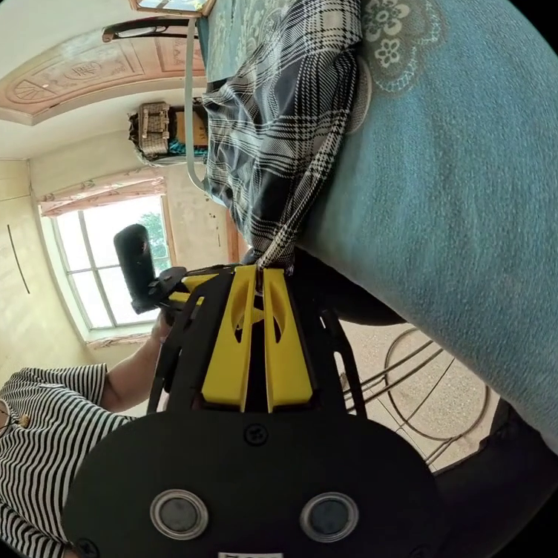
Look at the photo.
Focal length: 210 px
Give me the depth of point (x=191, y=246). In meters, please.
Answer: Estimated at 2.863 m.
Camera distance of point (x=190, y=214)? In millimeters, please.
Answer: I'd estimate 2638 mm.
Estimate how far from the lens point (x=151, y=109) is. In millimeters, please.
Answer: It's 1317 mm away.
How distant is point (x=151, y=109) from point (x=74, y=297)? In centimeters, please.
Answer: Roughly 338.5 cm in a straight line.
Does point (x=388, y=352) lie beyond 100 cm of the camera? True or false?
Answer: false
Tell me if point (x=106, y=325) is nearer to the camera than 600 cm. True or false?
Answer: true
